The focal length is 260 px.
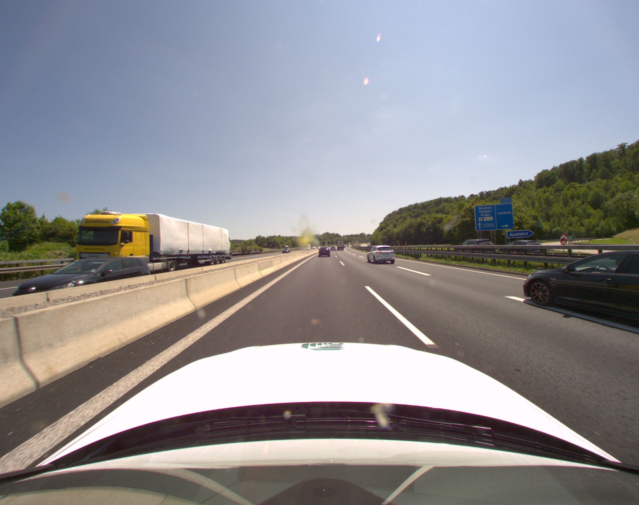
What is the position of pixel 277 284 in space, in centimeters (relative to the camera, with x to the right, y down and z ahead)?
(-176, 131, 1097)

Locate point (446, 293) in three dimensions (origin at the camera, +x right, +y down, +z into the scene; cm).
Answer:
(400, 127, 821)

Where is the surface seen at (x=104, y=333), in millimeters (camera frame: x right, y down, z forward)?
(-3207, 1194, 3877)

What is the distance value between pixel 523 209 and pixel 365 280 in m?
88.9

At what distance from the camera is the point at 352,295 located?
318 inches

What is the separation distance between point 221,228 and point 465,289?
2540 centimetres

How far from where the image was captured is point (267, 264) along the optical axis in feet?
50.5

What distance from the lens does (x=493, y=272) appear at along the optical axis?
14.8 m

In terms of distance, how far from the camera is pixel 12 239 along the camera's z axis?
43164 millimetres

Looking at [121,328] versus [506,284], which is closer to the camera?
[121,328]

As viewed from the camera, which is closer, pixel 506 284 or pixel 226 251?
pixel 506 284

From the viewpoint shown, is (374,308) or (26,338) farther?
(374,308)

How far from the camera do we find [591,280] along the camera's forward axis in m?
5.32

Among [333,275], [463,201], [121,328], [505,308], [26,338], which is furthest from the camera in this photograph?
[463,201]

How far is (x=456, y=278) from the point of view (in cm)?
1203

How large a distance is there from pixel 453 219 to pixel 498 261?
59.0 metres

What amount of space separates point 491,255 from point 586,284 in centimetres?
1318

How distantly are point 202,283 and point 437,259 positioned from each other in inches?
901

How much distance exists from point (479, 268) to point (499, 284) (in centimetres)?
832

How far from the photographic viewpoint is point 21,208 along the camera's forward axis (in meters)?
44.7

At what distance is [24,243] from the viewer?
4422cm

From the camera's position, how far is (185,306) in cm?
607

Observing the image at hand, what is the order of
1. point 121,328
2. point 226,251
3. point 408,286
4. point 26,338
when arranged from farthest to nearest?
point 226,251 → point 408,286 → point 121,328 → point 26,338
